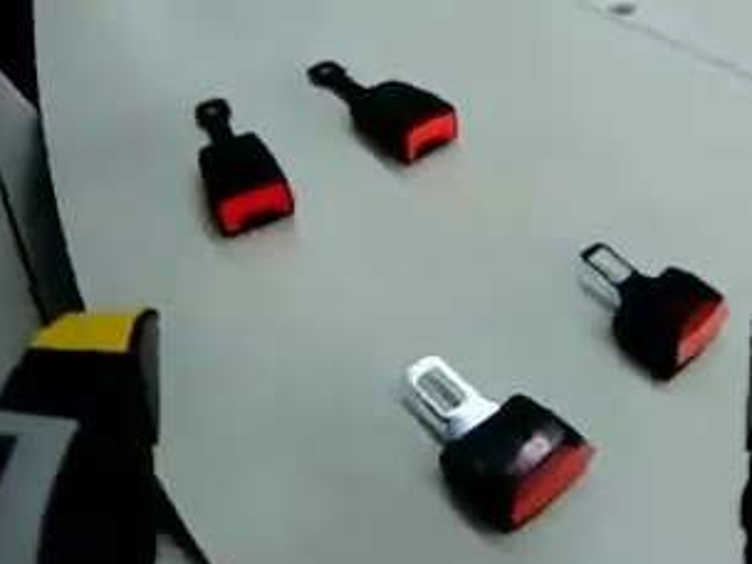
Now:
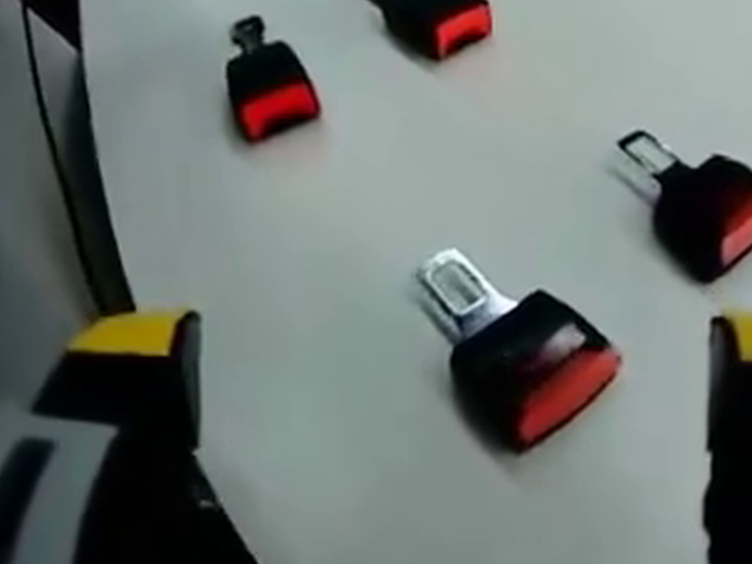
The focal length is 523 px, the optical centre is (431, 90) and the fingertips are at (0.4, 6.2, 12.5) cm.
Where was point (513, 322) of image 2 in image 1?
[497, 423]
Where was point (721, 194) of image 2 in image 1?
[675, 302]
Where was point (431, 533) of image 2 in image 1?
out of view
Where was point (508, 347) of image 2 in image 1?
[494, 445]
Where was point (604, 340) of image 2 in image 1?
[579, 436]
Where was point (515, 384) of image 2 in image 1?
[505, 477]
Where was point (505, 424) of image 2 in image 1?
[494, 512]
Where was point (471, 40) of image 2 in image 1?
[437, 145]
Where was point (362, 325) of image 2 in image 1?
[353, 426]
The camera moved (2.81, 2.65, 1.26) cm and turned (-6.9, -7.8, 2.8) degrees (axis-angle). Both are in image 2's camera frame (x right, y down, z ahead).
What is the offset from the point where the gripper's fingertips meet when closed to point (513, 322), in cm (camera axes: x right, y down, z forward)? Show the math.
Match in image 1: (497, 423)
Lens distortion: too large to triangulate
Depth ≈ 17.1 cm
Right of the camera ≈ 2.9 cm
Down from the camera ≈ 8.2 cm
From the fingertips = (right, down, depth) − fingertips = (2.9, 8.2, 17.1) − (0.4, 6.2, 12.5) = (2.5, 2.0, 4.6) cm
If I closed now, would that point be between the fingertips? no
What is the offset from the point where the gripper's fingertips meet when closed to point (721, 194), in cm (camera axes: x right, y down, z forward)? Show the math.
Match in image 1: (675, 302)
Lens distortion: too large to triangulate
Depth ≈ 19.8 cm
Right of the camera ≈ 12.5 cm
Down from the camera ≈ 4.5 cm
From the fingertips = (right, down, depth) − fingertips = (12.5, 4.5, 19.8) − (0.4, 6.2, 12.5) = (12.1, -1.7, 7.3) cm
If I closed now, would that point be between the fingertips? no
